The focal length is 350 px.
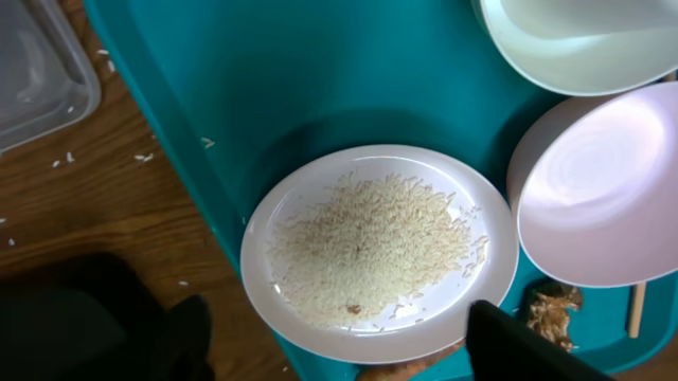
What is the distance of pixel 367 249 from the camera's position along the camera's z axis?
0.237 meters

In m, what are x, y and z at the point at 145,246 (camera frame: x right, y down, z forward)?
(-0.145, 0.041, 0.255)

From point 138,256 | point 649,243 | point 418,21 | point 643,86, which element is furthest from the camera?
point 138,256

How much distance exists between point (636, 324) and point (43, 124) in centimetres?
46.3

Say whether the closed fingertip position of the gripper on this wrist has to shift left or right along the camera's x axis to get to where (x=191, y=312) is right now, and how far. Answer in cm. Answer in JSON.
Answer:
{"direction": "left", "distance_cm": 3.5}

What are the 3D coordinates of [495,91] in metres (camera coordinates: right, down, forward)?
(0.090, -0.058, 0.200)

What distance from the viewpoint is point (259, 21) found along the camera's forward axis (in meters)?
0.184

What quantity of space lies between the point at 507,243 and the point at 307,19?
0.617 feet

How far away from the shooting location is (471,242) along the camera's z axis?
9.62 inches

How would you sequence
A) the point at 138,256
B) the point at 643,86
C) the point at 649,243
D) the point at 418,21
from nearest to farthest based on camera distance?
1. the point at 643,86
2. the point at 418,21
3. the point at 649,243
4. the point at 138,256

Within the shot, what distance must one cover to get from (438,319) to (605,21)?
222 millimetres

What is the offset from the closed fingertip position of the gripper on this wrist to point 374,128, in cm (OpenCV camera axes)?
(2.2, -7.2, 11.5)

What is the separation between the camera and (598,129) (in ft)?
0.681

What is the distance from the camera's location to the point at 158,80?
0.194m

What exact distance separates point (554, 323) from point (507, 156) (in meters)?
0.145

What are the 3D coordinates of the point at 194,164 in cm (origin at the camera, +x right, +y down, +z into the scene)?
(-9.1, -1.7, 21.3)

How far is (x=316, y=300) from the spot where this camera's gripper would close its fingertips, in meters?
0.180

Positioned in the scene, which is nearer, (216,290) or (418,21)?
(418,21)

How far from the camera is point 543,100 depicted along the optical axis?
20.1 cm

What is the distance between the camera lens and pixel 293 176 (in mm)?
202

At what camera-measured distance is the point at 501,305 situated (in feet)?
0.912

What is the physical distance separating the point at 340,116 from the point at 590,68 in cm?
12.6

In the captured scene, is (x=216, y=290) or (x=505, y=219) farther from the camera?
(x=216, y=290)

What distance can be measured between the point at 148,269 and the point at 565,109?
299mm

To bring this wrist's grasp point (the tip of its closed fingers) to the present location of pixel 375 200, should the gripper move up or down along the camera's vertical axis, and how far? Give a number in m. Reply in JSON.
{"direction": "up", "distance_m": 0.028}

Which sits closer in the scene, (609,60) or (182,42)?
(609,60)

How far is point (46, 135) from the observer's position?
21.6 cm
